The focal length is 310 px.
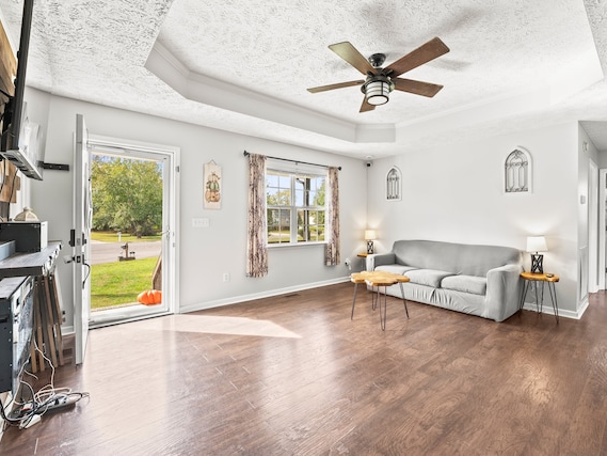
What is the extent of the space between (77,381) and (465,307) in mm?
4135

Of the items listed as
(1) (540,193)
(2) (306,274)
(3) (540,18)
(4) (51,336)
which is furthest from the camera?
(2) (306,274)

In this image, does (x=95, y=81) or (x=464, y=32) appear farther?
(x=95, y=81)

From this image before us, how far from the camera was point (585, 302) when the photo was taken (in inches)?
167

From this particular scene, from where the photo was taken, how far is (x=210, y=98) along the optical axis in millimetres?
3565

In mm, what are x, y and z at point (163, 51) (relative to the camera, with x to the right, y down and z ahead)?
(-1262, -1597, 2923)

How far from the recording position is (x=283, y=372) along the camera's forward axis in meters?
2.58

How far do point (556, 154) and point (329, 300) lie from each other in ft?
12.1

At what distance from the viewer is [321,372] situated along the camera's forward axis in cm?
257

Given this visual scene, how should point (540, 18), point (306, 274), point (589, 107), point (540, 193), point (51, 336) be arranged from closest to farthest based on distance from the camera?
point (540, 18)
point (51, 336)
point (589, 107)
point (540, 193)
point (306, 274)

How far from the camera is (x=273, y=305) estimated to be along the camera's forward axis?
4.52 metres

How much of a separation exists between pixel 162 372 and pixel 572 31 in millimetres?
4293

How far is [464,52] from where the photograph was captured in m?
2.82

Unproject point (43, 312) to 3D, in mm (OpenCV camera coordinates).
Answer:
(-2225, 724, 2810)

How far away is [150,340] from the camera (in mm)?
3316

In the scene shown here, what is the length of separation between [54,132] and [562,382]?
515cm

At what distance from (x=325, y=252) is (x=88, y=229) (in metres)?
3.73

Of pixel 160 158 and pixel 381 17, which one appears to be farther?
pixel 160 158

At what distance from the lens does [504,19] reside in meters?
2.33

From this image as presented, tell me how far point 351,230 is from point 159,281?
354 cm

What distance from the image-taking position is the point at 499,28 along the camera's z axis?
2427 millimetres

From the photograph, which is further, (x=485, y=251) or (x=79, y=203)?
(x=485, y=251)

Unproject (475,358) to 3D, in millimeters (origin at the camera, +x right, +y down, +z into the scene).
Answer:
(1547, 1171, 2759)
